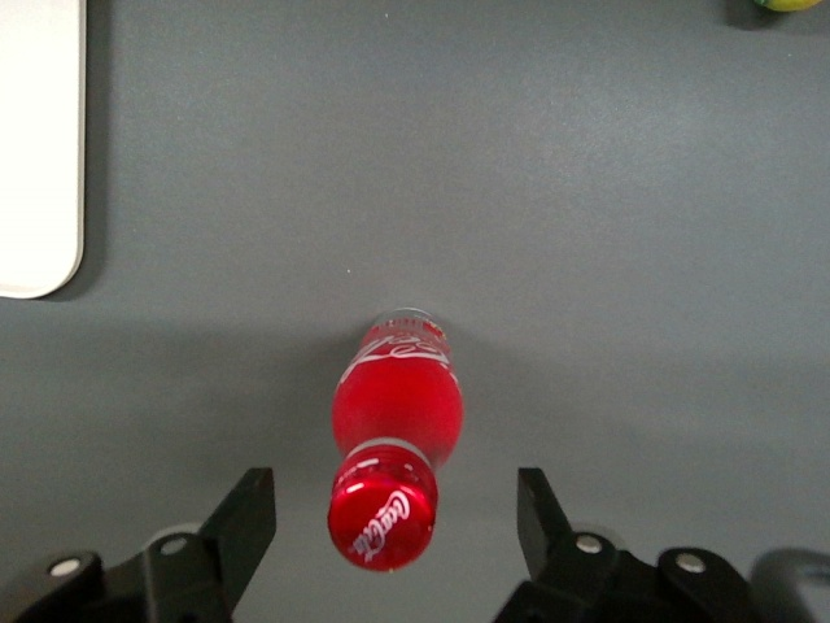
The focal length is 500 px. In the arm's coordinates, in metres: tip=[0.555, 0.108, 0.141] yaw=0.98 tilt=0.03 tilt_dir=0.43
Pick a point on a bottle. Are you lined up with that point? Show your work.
Bottle: pixel (396, 404)
Spot straight below the gripper: (389, 483)
Error right in the image ≈ 0.001 m
Error up in the image ≈ 0.021 m
Image right, in the arm's axes = (cos(yaw), sin(yaw)) = (cos(0.98), sin(0.98)) = (0.557, 0.830)
Image up, in the arm's axes = (-sin(yaw), cos(yaw)) = (-0.830, 0.557)
Move = error right * image right + error up * image up = 0.001 * (0.557, 0.830) + 0.021 * (-0.830, 0.557) = (-0.017, 0.013) m
Goal = tip + move = (0.555, 0.108) + (-0.017, 0.013) = (0.538, 0.121) m
Distance to move = sqrt((-0.017)^2 + 0.013^2) = 0.021 m
Lined up (within 0.02 m)? 0.021 >= 0.02, so no
